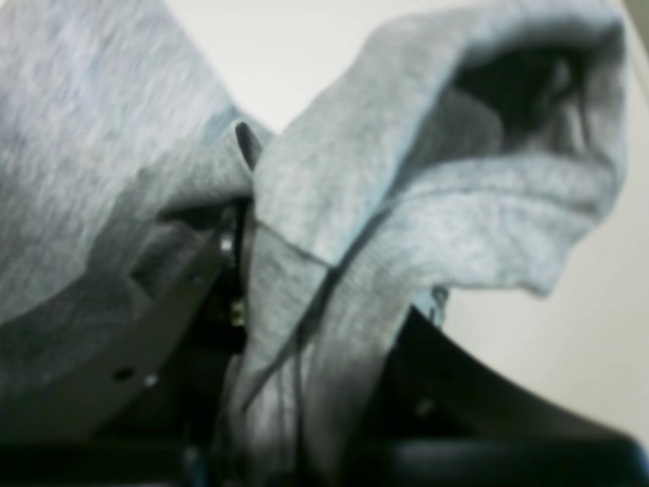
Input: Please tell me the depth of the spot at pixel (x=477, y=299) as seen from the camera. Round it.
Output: I'd estimate 24 centimetres.
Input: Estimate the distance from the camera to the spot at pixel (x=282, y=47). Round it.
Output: It's about 16 centimetres away.
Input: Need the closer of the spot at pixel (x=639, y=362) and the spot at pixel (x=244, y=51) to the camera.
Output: The spot at pixel (x=244, y=51) is the nearer one.
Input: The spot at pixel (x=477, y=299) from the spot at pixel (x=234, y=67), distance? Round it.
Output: Roughly 19 centimetres in a straight line.
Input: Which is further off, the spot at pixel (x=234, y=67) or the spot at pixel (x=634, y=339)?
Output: The spot at pixel (x=634, y=339), it's more distant.
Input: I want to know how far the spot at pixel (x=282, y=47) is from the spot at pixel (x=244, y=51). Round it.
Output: Best guess: 2 centimetres.
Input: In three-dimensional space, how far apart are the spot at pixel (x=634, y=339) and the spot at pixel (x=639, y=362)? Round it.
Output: About 3 centimetres, straight-line.
